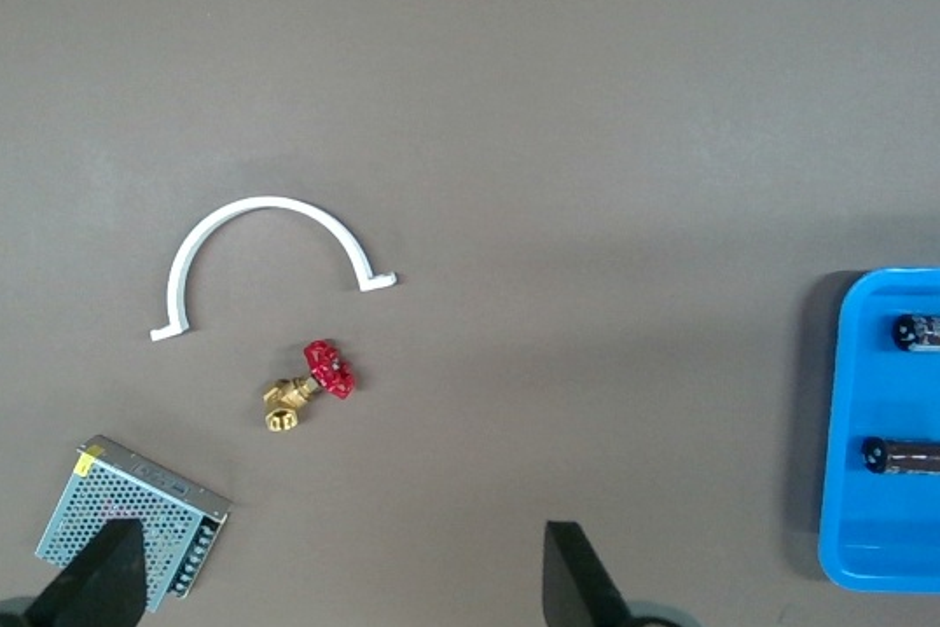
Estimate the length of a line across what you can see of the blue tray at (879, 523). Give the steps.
Actual span: about 26.3 cm
Edges: (879, 269), (879, 591)
Span in the image = 591 - 269 = 322 px
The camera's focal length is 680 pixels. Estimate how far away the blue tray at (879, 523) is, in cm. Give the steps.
Distance from the camera = focal length * actual span / span in the image = 680 * 26.3 / 322 = 55.5 cm
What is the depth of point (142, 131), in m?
0.545
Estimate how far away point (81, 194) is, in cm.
55.1
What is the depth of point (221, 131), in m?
0.544
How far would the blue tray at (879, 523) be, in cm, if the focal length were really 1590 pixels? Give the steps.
Distance from the camera = focal length * actual span / span in the image = 1590 * 26.3 / 322 = 129.9 cm
